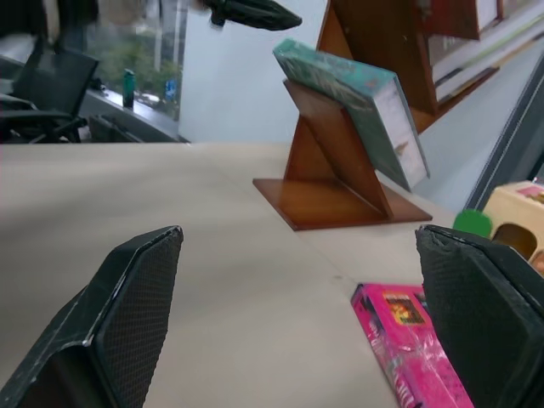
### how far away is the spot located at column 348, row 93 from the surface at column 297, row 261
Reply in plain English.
Best guess: 198 mm.

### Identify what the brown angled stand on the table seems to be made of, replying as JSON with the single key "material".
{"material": "wood"}

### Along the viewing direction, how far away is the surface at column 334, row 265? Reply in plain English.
Estimated at 394 mm.

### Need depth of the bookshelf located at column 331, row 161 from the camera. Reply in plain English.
About 572 mm from the camera.

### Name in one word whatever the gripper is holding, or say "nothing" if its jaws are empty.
nothing

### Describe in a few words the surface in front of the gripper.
a pale, smooth tabletop

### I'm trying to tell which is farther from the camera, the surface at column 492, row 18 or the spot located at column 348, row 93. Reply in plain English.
the surface at column 492, row 18

